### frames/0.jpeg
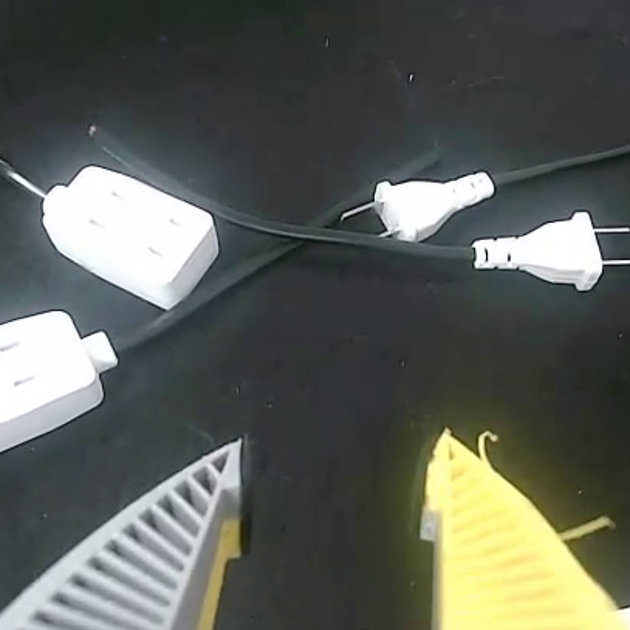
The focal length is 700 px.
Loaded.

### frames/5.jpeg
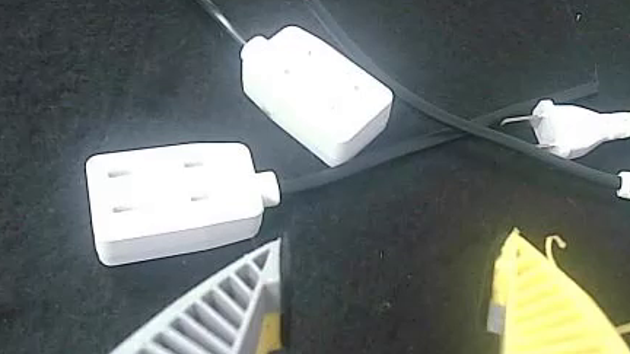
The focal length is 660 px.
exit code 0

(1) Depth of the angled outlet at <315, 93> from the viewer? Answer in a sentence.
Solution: The depth is 22.0 cm.
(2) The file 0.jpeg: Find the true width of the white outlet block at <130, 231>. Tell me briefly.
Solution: Maybe 3.2 cm.
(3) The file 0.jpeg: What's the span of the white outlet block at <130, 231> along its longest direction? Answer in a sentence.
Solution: I'd say 5.7 cm.
